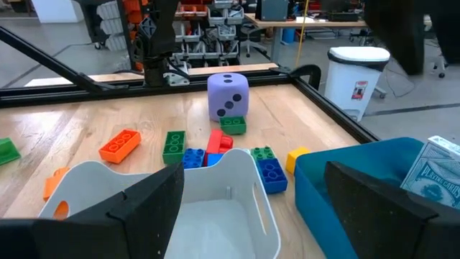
If the gripper slid straight sideways into the blue brick at [194, 155], which side of the blue brick at [194, 155], as the camera sees it, would not take the hit, left or right?
Answer: left
If objects in the photo were listed from top to bottom, which of the blue brick at [194, 155] or the purple die at [227, 83] would come later?
Answer: the blue brick
